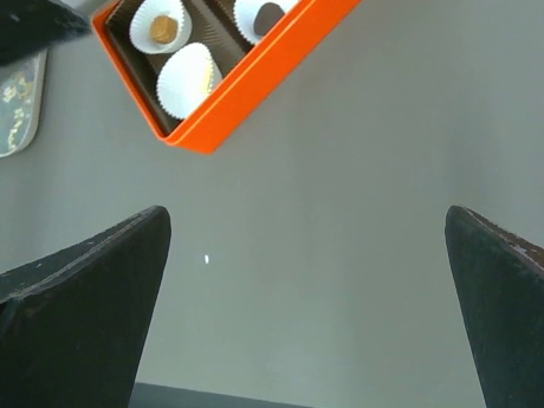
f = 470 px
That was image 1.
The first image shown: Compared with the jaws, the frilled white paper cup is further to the left in the image.
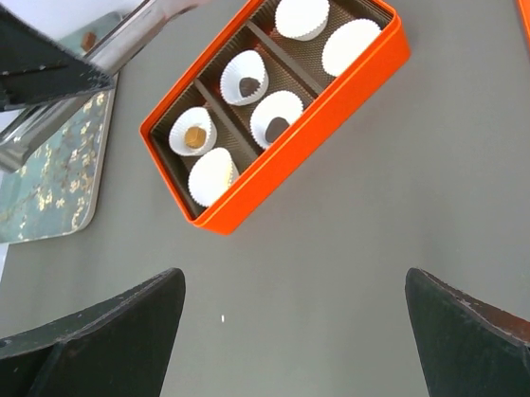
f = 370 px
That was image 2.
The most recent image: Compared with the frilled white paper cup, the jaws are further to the left in the image.
